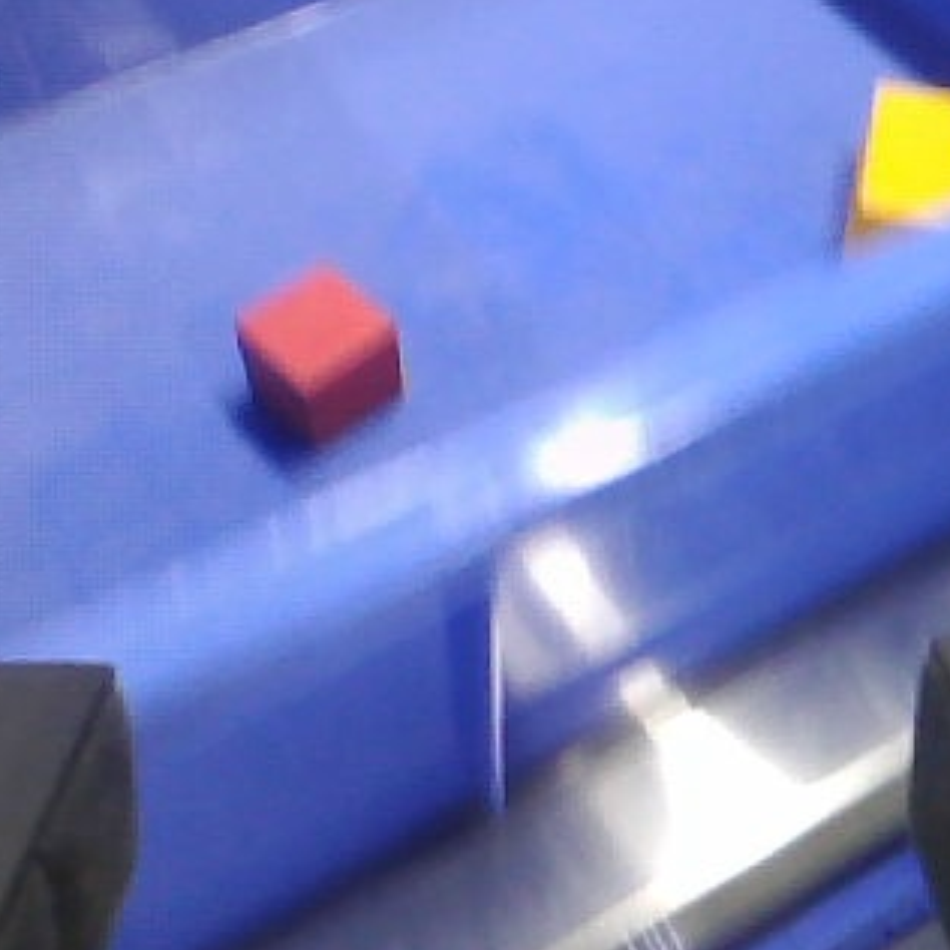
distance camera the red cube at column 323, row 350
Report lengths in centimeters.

42.5 centimeters

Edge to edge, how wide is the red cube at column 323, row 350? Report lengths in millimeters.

47 millimeters

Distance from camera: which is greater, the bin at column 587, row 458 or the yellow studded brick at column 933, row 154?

The yellow studded brick

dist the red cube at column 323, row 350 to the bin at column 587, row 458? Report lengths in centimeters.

18.5 centimeters

